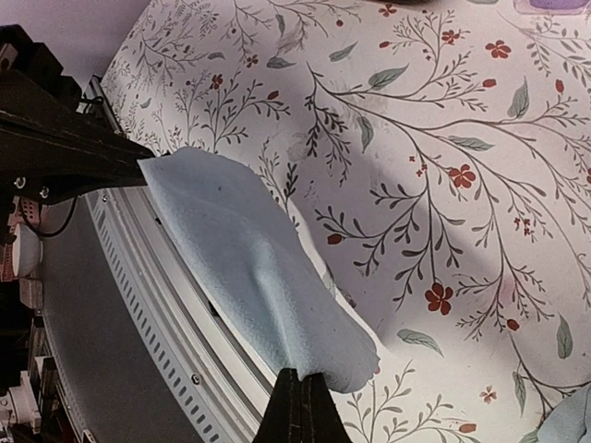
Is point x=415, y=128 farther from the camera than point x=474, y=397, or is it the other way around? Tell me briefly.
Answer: Point x=415, y=128 is farther.
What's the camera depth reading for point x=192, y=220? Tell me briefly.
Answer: The depth is 10.5 cm.
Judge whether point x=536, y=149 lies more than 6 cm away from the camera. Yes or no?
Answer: Yes.
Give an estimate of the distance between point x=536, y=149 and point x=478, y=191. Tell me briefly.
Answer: I get 4.6 cm.
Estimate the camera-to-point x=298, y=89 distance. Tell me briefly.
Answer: Estimated at 23.8 cm.
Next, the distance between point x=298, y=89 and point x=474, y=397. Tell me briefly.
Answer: About 25.2 cm, straight-line.
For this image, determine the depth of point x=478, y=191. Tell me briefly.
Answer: Roughly 16.4 cm from the viewpoint.
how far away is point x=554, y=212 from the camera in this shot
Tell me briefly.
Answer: 13.8 cm.
